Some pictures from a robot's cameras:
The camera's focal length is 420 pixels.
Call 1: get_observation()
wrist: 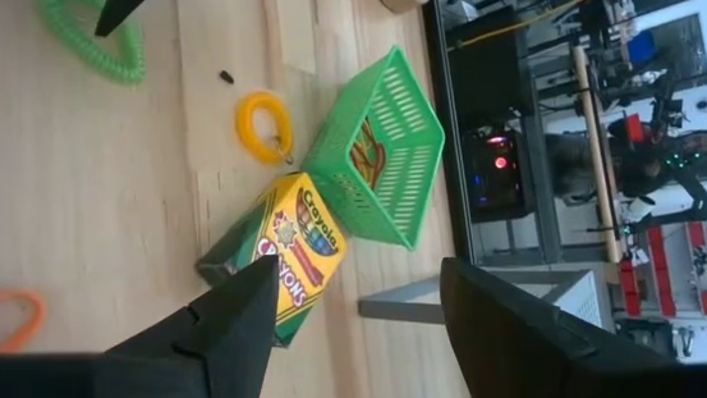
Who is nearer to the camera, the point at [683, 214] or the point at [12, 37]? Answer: The point at [12, 37].
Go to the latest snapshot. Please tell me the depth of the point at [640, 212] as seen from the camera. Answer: 9.3 feet.
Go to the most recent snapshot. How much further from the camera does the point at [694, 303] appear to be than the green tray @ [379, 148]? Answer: 9.2 feet.
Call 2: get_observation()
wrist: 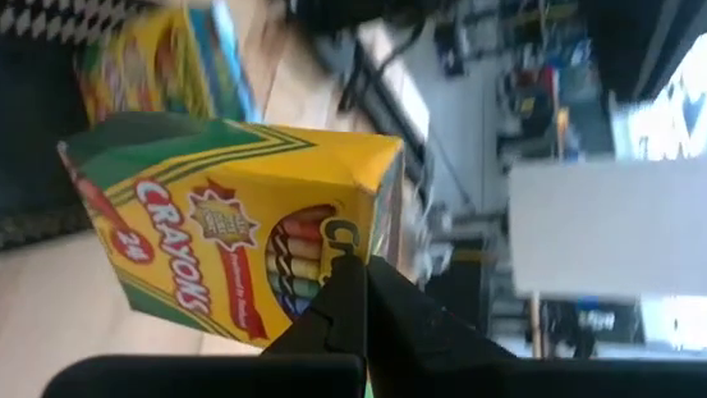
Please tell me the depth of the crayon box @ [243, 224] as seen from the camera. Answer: 0.4 feet.
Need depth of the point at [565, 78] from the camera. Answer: 14.6 feet.
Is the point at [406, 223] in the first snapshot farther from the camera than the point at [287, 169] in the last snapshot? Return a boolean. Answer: True
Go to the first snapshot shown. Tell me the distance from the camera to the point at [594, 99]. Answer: 7.9 feet.
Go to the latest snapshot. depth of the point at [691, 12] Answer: 0.6 feet.
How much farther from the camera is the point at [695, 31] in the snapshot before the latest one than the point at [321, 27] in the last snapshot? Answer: 8.4 feet.
